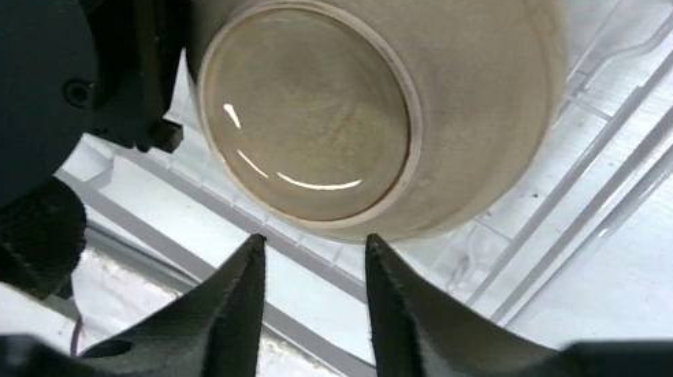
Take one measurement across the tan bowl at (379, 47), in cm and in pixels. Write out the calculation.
Actual span: about 15.5 cm
Edges: (189, 51), (564, 51)
Span in pixels = 564 - 189 = 375 px
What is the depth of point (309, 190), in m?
0.216
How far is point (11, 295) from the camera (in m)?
0.608
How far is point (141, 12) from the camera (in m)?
0.167
